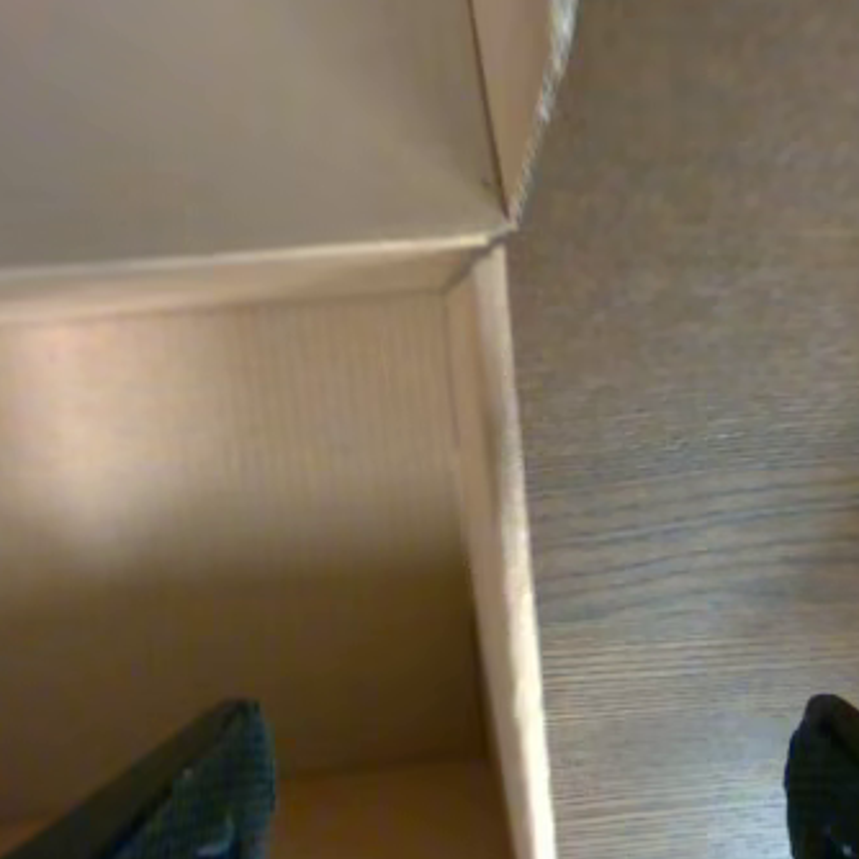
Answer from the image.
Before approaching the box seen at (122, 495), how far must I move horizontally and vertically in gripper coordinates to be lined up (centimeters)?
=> left: 10.9 cm and down: 3.5 cm
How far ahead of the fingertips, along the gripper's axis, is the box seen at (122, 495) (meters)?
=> roughly 0.117 m
